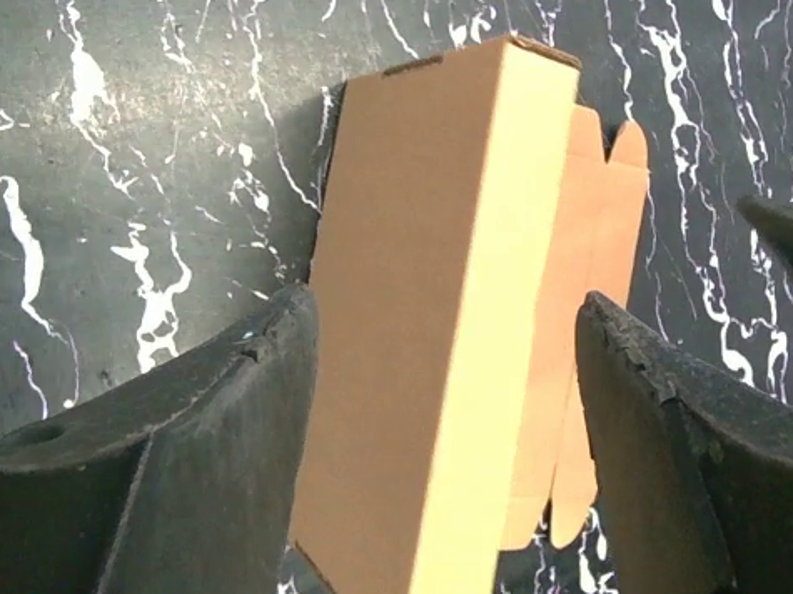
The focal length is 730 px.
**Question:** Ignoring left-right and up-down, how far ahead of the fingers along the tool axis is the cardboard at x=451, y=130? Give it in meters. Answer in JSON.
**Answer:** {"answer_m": 0.094}

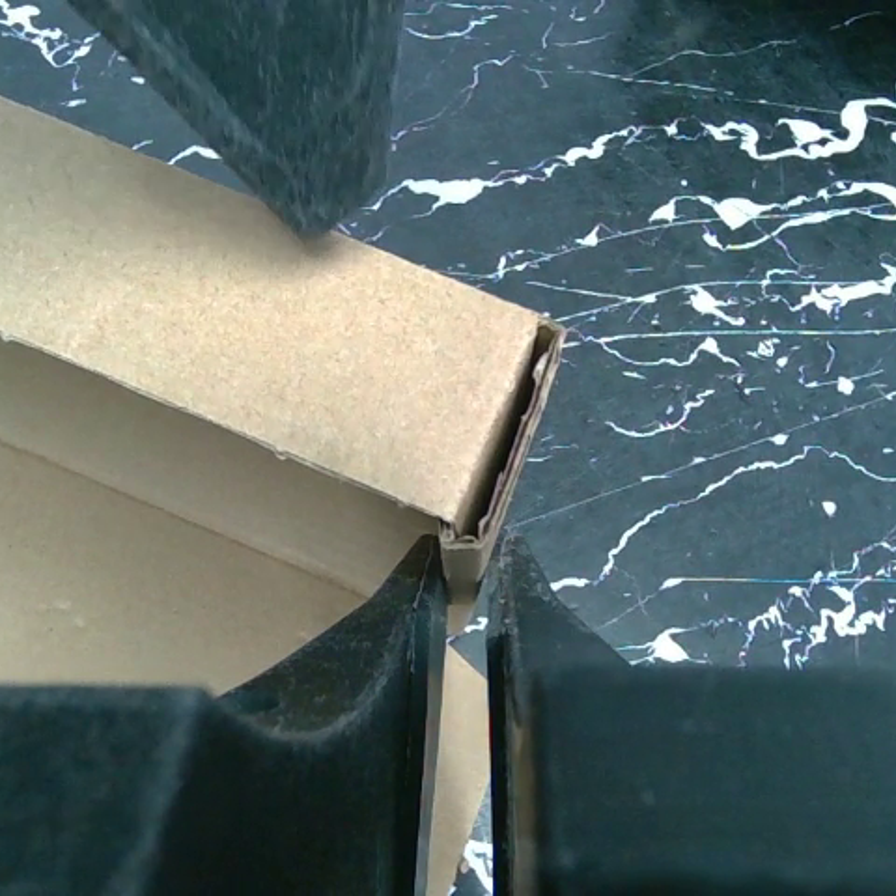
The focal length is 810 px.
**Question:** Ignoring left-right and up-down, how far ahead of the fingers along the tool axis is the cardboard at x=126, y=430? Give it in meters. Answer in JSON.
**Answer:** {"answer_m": 0.065}

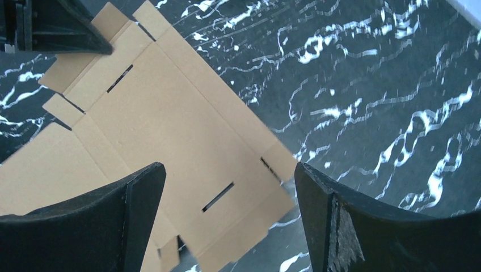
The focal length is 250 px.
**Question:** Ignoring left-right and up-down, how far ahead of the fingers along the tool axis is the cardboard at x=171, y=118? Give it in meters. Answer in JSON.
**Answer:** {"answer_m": 0.137}

